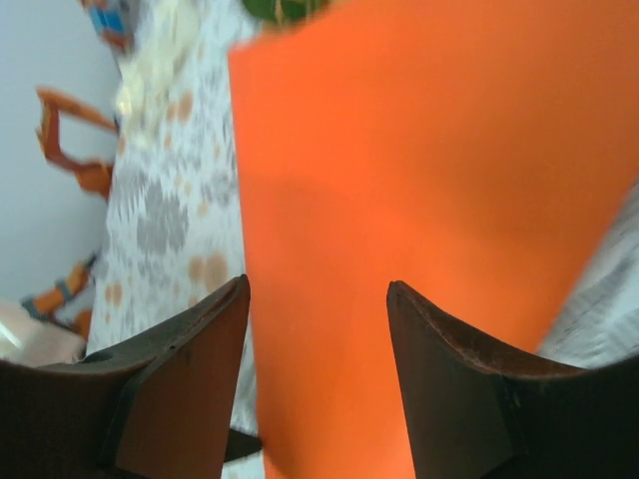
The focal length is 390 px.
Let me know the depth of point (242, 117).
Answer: 0.330 metres
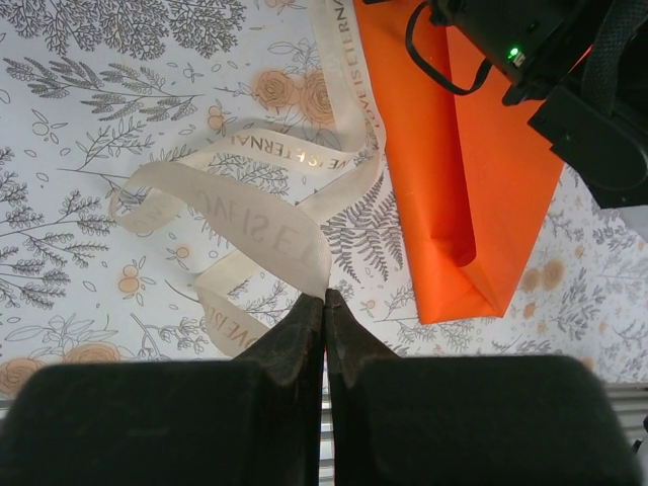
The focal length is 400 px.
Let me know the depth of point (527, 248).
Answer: 0.410 metres
